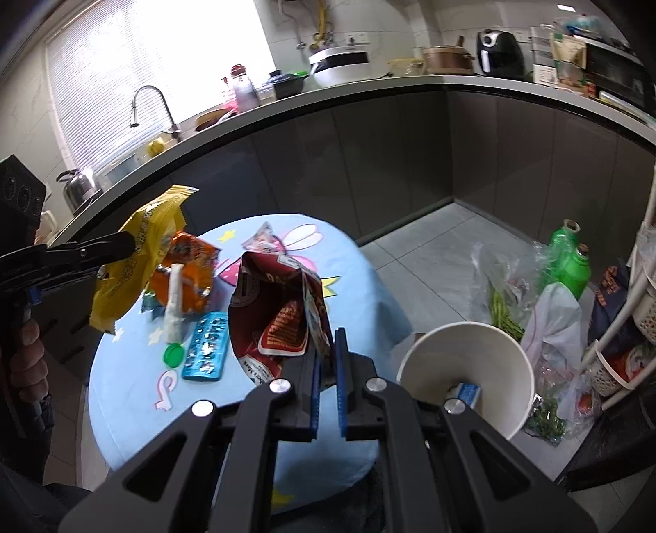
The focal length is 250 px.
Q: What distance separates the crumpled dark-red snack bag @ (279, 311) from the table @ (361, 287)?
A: Around 0.190 m
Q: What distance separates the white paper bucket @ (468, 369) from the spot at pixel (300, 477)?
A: Around 0.359 m
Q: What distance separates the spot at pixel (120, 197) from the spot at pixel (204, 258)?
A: Around 0.763 m
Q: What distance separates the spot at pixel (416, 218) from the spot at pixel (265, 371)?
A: Around 1.405 m
